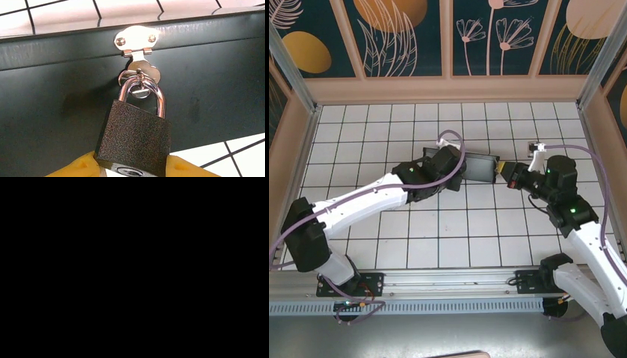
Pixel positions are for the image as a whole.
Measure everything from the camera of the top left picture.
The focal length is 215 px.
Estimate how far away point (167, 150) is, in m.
0.09
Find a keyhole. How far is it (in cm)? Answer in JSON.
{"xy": [129, 171], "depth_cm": 9.0}
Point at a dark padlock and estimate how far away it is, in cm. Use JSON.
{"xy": [135, 140], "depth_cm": 8.9}
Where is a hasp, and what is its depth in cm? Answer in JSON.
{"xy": [136, 40], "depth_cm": 13.5}
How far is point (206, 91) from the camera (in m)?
0.15
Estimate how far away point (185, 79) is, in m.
0.14
